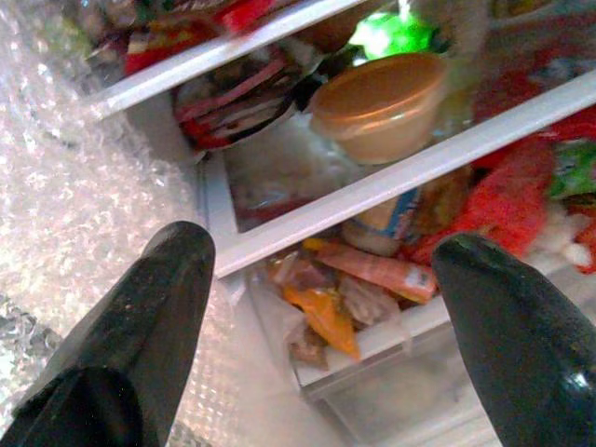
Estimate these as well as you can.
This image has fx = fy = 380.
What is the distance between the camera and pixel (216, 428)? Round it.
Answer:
24 cm
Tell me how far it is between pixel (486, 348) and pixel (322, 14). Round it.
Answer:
21 cm
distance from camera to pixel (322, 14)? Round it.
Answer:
22 cm
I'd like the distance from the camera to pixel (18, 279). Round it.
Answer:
13 cm
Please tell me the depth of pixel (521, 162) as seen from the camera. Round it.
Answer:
42 cm
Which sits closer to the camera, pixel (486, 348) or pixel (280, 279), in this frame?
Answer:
pixel (486, 348)
